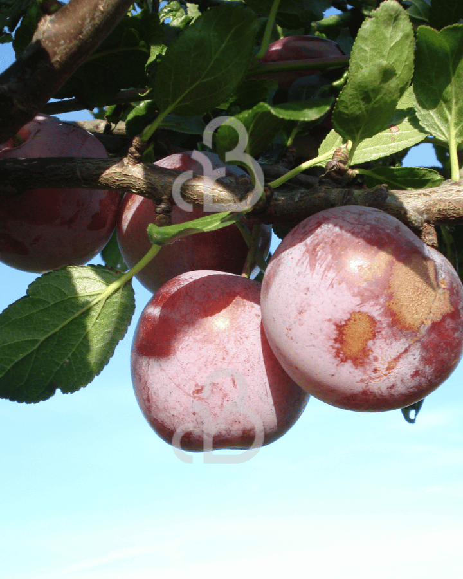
For a two-finger grasp, how wide is the plum at [211, 367], in inches? Answer: about 1.9 in
What does the dark red plum in background at [182, 249] measure across, in inches? Answer: about 1.8 in
